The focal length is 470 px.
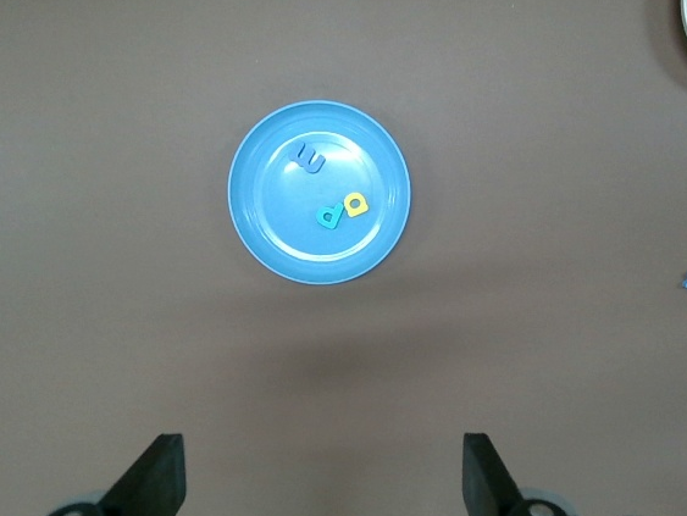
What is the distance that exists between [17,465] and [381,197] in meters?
0.561

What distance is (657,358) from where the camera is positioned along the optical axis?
0.559 m

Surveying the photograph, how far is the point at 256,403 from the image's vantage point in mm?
576

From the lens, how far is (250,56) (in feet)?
1.697

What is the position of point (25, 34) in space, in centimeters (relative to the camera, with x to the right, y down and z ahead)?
(-34.3, -24.1, 51.8)

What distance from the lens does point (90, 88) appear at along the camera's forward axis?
0.525 meters

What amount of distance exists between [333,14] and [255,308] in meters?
0.338

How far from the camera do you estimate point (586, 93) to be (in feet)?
1.693

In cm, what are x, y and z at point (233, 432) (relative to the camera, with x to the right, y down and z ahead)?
(-13.5, 21.6, 58.2)

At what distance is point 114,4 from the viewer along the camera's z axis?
1.680 feet

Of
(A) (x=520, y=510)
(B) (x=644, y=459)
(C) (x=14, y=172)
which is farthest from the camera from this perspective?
(B) (x=644, y=459)

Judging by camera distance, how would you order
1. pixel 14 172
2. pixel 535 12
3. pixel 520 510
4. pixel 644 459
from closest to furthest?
pixel 520 510 < pixel 535 12 < pixel 14 172 < pixel 644 459

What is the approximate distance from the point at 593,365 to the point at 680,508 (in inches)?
9.12

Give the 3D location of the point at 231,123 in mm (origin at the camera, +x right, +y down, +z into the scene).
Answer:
(-124, -149, 528)

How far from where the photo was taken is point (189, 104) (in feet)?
1.725

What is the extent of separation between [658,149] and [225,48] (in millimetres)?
495

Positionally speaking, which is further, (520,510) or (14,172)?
(14,172)

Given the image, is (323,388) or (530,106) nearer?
(530,106)

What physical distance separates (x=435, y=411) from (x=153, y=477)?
1.617ft

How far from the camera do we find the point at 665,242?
53.9 cm

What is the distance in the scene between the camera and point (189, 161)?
535mm

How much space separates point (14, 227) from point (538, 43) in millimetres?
625
